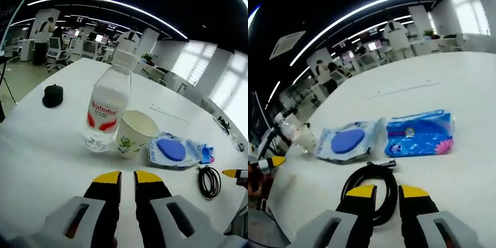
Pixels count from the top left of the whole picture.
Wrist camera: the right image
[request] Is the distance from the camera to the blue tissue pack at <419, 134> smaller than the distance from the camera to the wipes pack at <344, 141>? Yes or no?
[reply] Yes
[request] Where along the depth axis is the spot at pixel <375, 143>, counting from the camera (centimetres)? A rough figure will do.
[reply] 25 centimetres
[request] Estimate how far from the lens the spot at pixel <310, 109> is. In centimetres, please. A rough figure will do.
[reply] 395 centimetres
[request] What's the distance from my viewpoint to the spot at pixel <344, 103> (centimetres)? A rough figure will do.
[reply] 56 centimetres
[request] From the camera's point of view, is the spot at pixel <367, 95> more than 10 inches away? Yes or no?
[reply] Yes
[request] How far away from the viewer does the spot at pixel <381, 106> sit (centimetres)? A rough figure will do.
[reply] 36 centimetres
